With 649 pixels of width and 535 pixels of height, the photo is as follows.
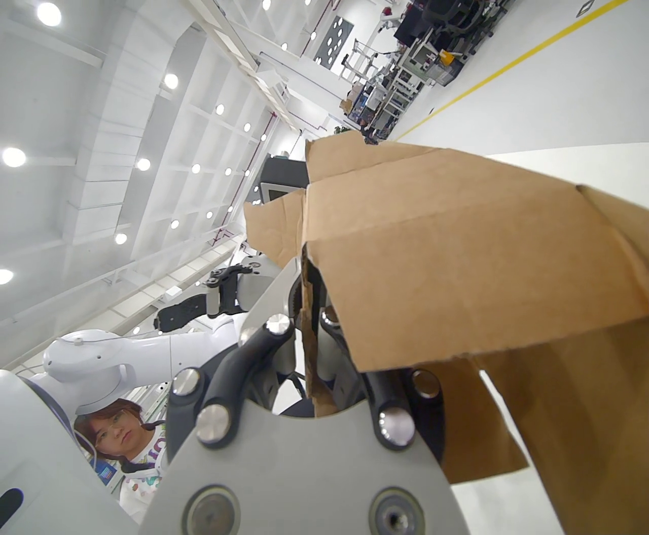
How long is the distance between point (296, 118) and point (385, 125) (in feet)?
9.919

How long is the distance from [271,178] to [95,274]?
19.376ft

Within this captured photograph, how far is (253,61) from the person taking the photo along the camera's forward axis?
4328 millimetres

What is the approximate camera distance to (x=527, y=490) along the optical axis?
166 millimetres

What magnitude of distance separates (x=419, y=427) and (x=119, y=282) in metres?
6.433

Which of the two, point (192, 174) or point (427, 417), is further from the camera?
point (192, 174)

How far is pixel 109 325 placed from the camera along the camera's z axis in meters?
4.521

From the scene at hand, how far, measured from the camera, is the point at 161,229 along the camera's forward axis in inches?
209.53

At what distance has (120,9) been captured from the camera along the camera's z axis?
2.746 m

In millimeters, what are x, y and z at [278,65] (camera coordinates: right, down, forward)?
(-793, -3588, 4388)

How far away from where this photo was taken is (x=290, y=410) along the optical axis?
2.611 ft

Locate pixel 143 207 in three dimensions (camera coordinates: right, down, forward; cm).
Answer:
(-336.2, -90.8, 445.7)

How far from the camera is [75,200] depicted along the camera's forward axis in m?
3.581

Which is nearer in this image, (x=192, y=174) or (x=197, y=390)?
(x=197, y=390)

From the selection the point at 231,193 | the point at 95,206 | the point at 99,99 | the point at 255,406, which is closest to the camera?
the point at 255,406

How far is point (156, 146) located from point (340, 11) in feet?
16.256

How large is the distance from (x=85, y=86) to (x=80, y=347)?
445.5 centimetres

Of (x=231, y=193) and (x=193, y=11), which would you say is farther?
(x=231, y=193)

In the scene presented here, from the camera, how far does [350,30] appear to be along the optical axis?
16.538ft

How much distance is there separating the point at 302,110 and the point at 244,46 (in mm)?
2096

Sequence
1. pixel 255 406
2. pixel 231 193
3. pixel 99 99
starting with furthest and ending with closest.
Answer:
pixel 231 193 → pixel 99 99 → pixel 255 406

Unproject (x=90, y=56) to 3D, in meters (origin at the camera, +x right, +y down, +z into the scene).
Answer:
(-3.003, -2.599, 2.769)

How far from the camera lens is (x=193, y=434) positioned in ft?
0.178
